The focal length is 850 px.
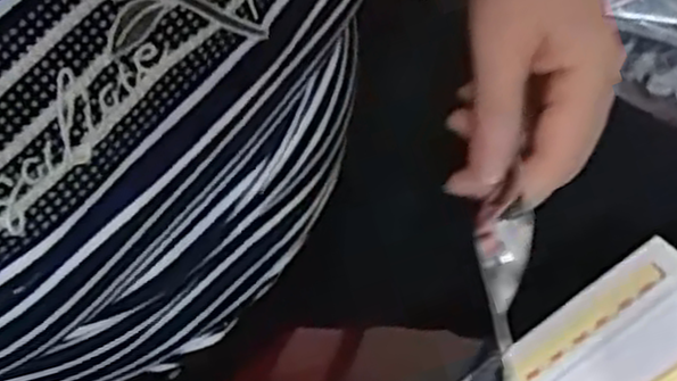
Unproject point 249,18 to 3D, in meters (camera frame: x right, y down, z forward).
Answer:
(-0.027, -0.052, 0.261)

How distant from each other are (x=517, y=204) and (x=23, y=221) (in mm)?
186

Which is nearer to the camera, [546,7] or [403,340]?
[546,7]

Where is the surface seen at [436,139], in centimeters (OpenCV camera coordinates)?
(6.6, -3.4, 56.6)

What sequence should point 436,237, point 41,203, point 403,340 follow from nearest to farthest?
1. point 41,203
2. point 436,237
3. point 403,340

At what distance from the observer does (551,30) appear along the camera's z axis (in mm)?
328

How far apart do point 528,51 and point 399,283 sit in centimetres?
25.4

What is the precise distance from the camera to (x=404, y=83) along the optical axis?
56.4 cm

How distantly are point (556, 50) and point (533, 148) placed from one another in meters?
0.041

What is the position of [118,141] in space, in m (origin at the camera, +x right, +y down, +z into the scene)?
(-0.063, -0.014, 0.248)

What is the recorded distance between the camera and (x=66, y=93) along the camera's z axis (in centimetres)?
23.6

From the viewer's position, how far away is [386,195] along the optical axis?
56.6 cm

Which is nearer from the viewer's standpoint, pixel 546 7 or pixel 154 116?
pixel 154 116

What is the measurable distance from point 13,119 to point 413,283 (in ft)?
1.190

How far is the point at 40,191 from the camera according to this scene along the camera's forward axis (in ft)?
0.782

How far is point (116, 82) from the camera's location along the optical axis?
24.4 cm

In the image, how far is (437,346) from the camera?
1022 mm

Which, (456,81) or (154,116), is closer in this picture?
(154,116)

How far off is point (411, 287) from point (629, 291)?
20.5 cm

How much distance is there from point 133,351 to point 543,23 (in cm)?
21.1

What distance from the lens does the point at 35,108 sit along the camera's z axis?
23.2cm

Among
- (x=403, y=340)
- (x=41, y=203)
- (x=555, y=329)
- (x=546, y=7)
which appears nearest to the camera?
(x=41, y=203)

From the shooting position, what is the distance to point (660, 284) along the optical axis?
0.367 metres
